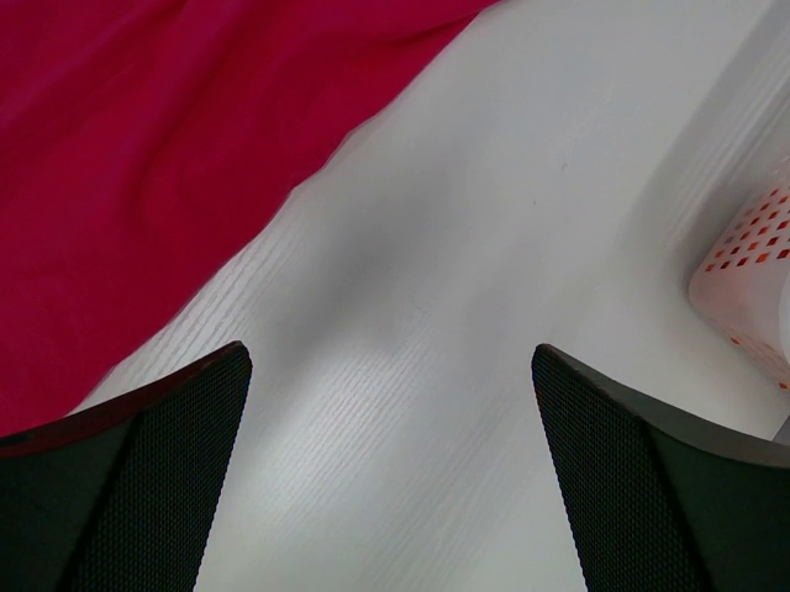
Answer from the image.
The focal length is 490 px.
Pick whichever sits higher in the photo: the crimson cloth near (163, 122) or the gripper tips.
the crimson cloth near (163, 122)

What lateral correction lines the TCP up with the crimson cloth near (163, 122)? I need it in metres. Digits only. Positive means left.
0.112

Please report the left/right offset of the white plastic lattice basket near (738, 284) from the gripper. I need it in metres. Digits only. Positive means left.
-0.180

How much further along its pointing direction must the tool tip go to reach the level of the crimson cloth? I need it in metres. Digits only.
0.132

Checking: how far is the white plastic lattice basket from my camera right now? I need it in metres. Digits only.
0.249

